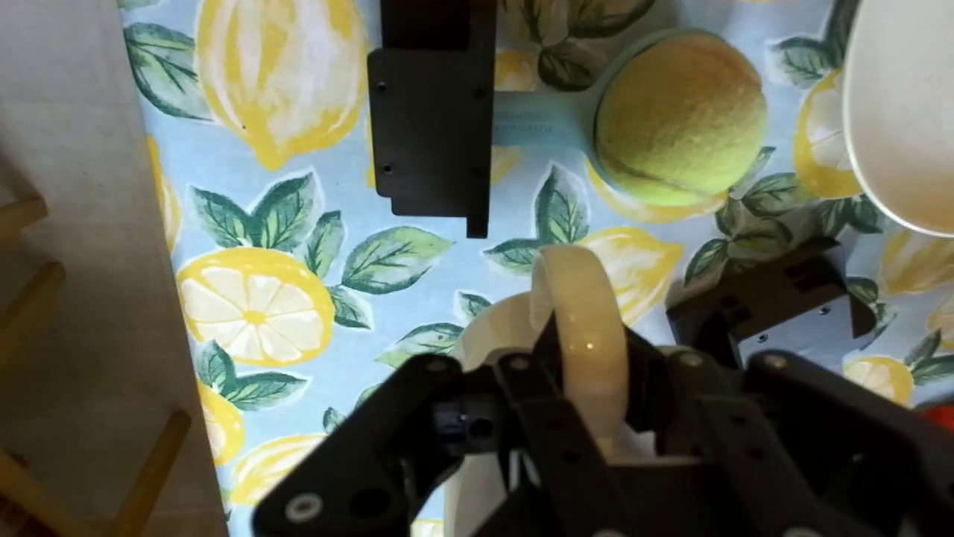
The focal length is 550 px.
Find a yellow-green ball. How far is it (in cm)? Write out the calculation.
Position in the image: (682, 120)
Edge pixels: (608, 79), (755, 160)
Size in pixels = sqrt((755 - 608)^2 + (160 - 79)^2) = 168 px
Physical size ≈ 6.4 cm
Distance = focal length * physical size / size in pixels = 550 * 6.4 / 168 = 21.0 cm
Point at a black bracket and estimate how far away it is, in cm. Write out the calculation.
Position in the image: (432, 134)
Edge pixels: (370, 114), (492, 119)
Size in pixels = sqrt((492 - 370)^2 + (119 - 114)^2) = 122 px
Physical size ≈ 4.6 cm
Distance = focal length * physical size / size in pixels = 550 * 4.6 / 122 = 20.7 cm
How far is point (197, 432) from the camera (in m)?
1.292
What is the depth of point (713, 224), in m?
0.298
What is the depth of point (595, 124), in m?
0.228
